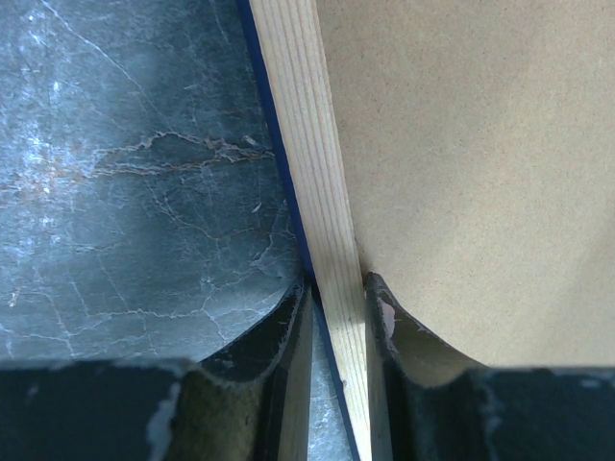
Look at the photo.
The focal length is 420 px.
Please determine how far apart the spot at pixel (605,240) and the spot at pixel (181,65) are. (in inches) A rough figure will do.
8 in
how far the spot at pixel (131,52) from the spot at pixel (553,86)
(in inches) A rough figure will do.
5 in
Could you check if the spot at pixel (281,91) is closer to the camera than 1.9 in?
No
